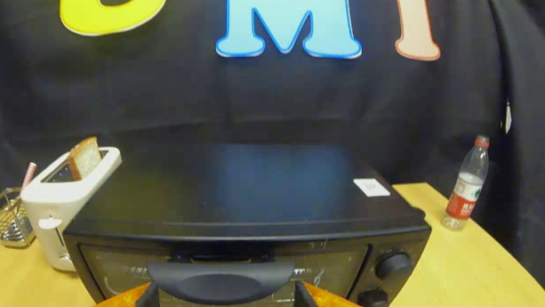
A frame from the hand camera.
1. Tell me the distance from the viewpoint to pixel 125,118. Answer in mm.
664
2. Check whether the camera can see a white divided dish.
no
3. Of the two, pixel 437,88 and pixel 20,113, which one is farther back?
pixel 437,88
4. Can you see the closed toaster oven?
yes
